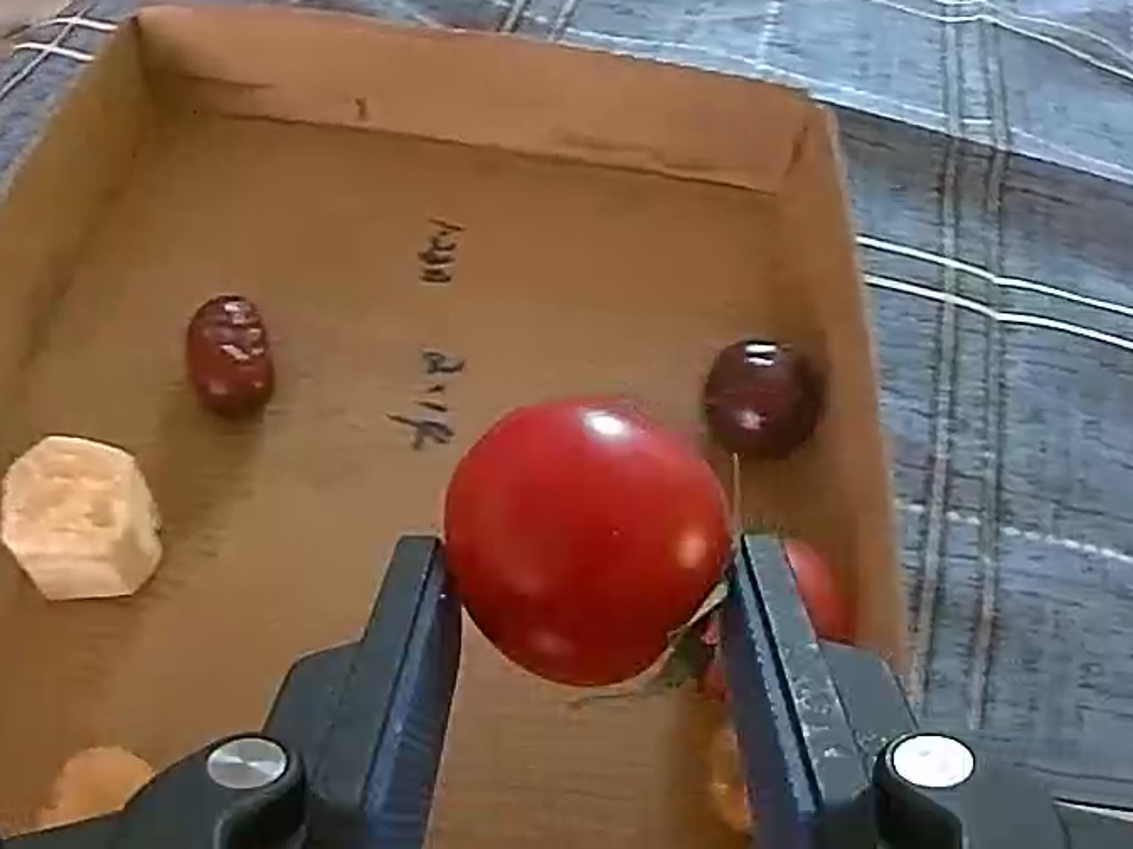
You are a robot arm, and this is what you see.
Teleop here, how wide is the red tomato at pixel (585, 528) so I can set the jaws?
3.1 cm
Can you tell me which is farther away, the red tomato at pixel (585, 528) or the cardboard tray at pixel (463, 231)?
the cardboard tray
